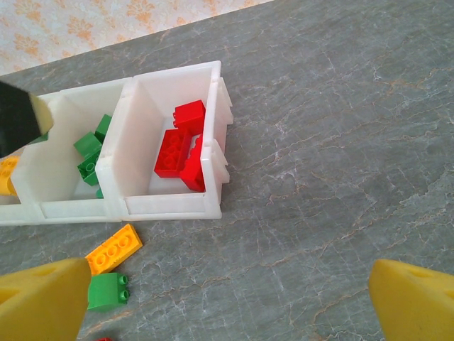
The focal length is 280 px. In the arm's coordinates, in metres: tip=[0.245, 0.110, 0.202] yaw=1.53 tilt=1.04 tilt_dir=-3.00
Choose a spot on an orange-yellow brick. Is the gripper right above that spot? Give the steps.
Orange-yellow brick: pixel (106, 257)
Going straight down, the gripper lands at: (293, 315)
Offset right in the picture ≈ -0.201 m
Offset up in the picture ≈ 0.061 m
Picture right, in the arm's axes = (cos(yaw), sin(yaw)) = (cos(1.53), sin(1.53)) = (0.041, 0.999)
Picture up, in the arm's axes = (-sin(yaw), cos(yaw)) = (-0.999, 0.041)
Move = offset right * picture right + offset up * picture up = -0.201 * (0.041, 0.999) + 0.061 * (-0.999, 0.041) = (-0.069, -0.198) m
Goal = tip + move = (0.245, 0.110) + (-0.069, -0.198) = (0.176, -0.088) m
Distance to move = sqrt((-0.069)^2 + (-0.198)^2) = 0.210 m
Lined up (within 0.02 m)? 0.210 >= 0.02, so no
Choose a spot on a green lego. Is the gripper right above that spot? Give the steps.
Green lego: pixel (108, 293)
Going straight down, the gripper lands at: (293, 315)
Offset right in the picture ≈ -0.182 m
Offset up in the picture ≈ 0.022 m
Picture right, in the arm's axes = (cos(yaw), sin(yaw)) = (cos(1.53), sin(1.53)) = (0.041, 0.999)
Picture up, in the arm's axes = (-sin(yaw), cos(yaw)) = (-0.999, 0.041)
Move = offset right * picture right + offset up * picture up = -0.182 * (0.041, 0.999) + 0.022 * (-0.999, 0.041) = (-0.029, -0.181) m
Goal = tip + move = (0.245, 0.110) + (-0.029, -0.181) = (0.216, -0.071) m
Distance to move = sqrt((-0.029)^2 + (-0.181)^2) = 0.183 m
Lined up (within 0.02 m)? 0.183 >= 0.02, so no
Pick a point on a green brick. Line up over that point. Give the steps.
Green brick: pixel (89, 145)
Going straight down, the gripper lands at: (293, 315)
Offset right in the picture ≈ -0.256 m
Offset up in the picture ≈ 0.216 m
Picture right, in the arm's axes = (cos(yaw), sin(yaw)) = (cos(1.53), sin(1.53)) = (0.041, 0.999)
Picture up, in the arm's axes = (-sin(yaw), cos(yaw)) = (-0.999, 0.041)
Move = offset right * picture right + offset up * picture up = -0.256 * (0.041, 0.999) + 0.216 * (-0.999, 0.041) = (-0.226, -0.247) m
Goal = tip + move = (0.245, 0.110) + (-0.226, -0.247) = (0.019, -0.137) m
Distance to move = sqrt((-0.226)^2 + (-0.247)^2) = 0.335 m
Already lined up (within 0.02 m)? 0.335 >= 0.02, so no
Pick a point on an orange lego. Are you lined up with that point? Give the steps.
Orange lego: pixel (8, 163)
Going straight down, the gripper lands at: (293, 315)
Offset right in the picture ≈ -0.379 m
Offset up in the picture ≈ 0.198 m
Picture right, in the arm's axes = (cos(yaw), sin(yaw)) = (cos(1.53), sin(1.53)) = (0.041, 0.999)
Picture up, in the arm's axes = (-sin(yaw), cos(yaw)) = (-0.999, 0.041)
Move = offset right * picture right + offset up * picture up = -0.379 * (0.041, 0.999) + 0.198 * (-0.999, 0.041) = (-0.213, -0.371) m
Goal = tip + move = (0.245, 0.110) + (-0.213, -0.371) = (0.032, -0.261) m
Distance to move = sqrt((-0.213)^2 + (-0.371)^2) = 0.428 m
Lined up (within 0.02 m)? 0.428 >= 0.02, so no
